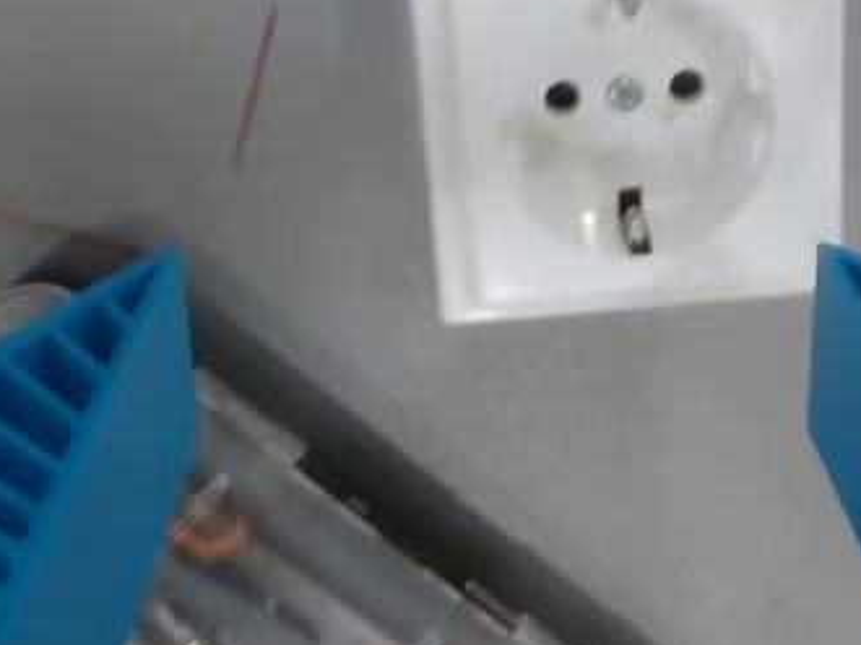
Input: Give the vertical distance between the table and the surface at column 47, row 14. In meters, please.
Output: 0.000 m.
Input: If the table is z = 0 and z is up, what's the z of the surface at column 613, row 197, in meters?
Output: 0.035 m.
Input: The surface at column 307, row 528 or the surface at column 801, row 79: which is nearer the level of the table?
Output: The surface at column 307, row 528.
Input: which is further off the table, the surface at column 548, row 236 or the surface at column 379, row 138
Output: The surface at column 548, row 236.
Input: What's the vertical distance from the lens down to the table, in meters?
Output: 0.263 m.
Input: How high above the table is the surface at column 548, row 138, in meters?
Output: 0.034 m.
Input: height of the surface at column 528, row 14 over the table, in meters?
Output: 0.047 m.
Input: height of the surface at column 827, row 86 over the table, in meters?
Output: 0.048 m.
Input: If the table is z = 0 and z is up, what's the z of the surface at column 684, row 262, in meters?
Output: 0.049 m.
